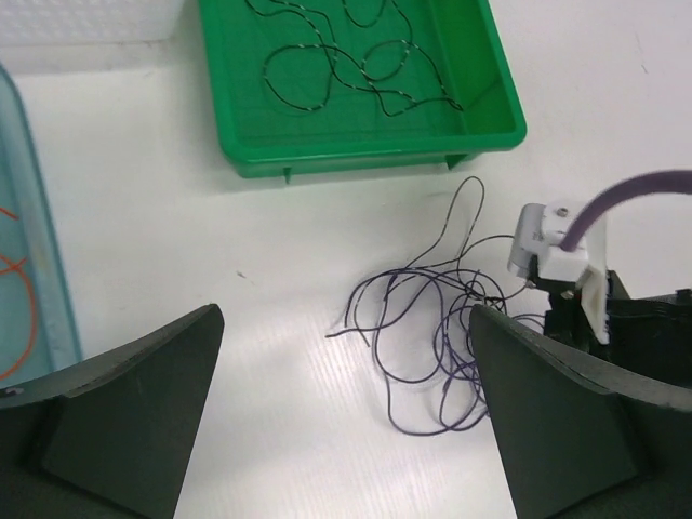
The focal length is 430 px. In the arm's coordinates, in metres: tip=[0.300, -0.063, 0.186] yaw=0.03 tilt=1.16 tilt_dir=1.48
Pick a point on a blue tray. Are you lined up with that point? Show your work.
Blue tray: at (27, 237)
Going straight down, the gripper lands at: (284, 348)
Offset right in the image ≈ -0.143 m
Offset up in the image ≈ 0.047 m
Image right, in the arm's axes = (cos(yaw), sin(yaw)) = (cos(0.03), sin(0.03)) = (1.000, 0.030)
Image up, in the arm's axes = (-sin(yaw), cos(yaw)) = (-0.030, 1.000)
Move = offset right × image right + offset up × image up = -0.143 × (1.000, 0.030) + 0.047 × (-0.030, 1.000) = (-0.144, 0.043) m
Goal = tip + move = (0.300, -0.063) + (-0.144, 0.043) = (0.156, -0.020) m
Distance to move = √((-0.144)² + 0.043²) = 0.150 m
Lined up (within 0.02 m)? 0.150 ≥ 0.02, so no
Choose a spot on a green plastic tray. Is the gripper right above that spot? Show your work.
Green plastic tray: at (440, 140)
Going straight down, the gripper lands at: (284, 348)
Offset right in the image ≈ 0.105 m
Offset up in the image ≈ 0.154 m
Image right, in the arm's axes = (cos(yaw), sin(yaw)) = (cos(0.03), sin(0.03)) = (1.000, 0.030)
Image up, in the arm's axes = (-sin(yaw), cos(yaw)) = (-0.030, 1.000)
Move = offset right × image right + offset up × image up = 0.105 × (1.000, 0.030) + 0.154 × (-0.030, 1.000) = (0.100, 0.157) m
Goal = tip + move = (0.300, -0.063) + (0.100, 0.157) = (0.400, 0.094) m
Distance to move = √(0.100² + 0.157²) = 0.186 m
Lined up (within 0.02 m)? 0.186 ≥ 0.02, so no
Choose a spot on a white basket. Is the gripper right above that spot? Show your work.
White basket: at (29, 22)
Going straight down, the gripper lands at: (284, 348)
Offset right in the image ≈ -0.175 m
Offset up in the image ≈ 0.195 m
Image right, in the arm's axes = (cos(yaw), sin(yaw)) = (cos(0.03), sin(0.03)) = (1.000, 0.030)
Image up, in the arm's axes = (-sin(yaw), cos(yaw)) = (-0.030, 1.000)
Move = offset right × image right + offset up × image up = -0.175 × (1.000, 0.030) + 0.195 × (-0.030, 1.000) = (-0.181, 0.190) m
Goal = tip + move = (0.300, -0.063) + (-0.181, 0.190) = (0.119, 0.127) m
Distance to move = √((-0.181)² + 0.190²) = 0.262 m
Lined up (within 0.02 m)? 0.262 ≥ 0.02, so no
